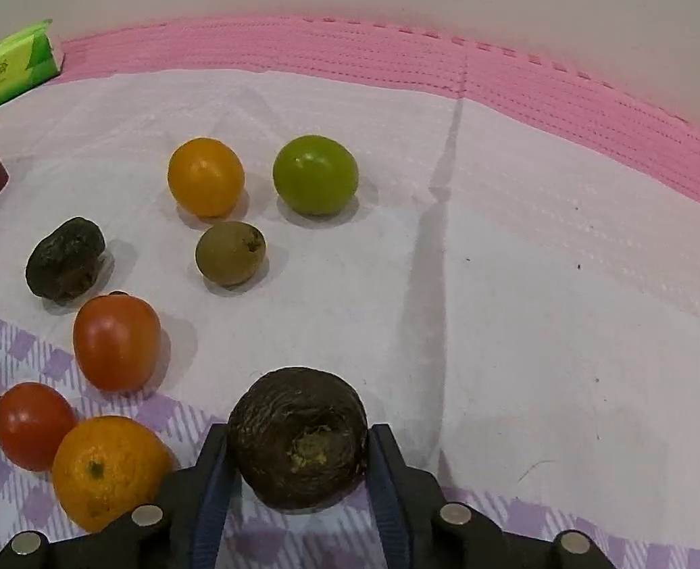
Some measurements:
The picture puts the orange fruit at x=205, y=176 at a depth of 16.6 cm.
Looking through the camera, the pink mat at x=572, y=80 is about 31.8 cm away.
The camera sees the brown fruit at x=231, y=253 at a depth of 14.8 cm.
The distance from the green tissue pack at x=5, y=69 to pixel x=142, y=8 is 18.2 cm.
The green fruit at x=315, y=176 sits 16.7 cm from the camera.
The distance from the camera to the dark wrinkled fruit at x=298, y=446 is 10.3 cm.
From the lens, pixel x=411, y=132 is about 23.4 cm away.
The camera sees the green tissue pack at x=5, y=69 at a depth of 28.5 cm.
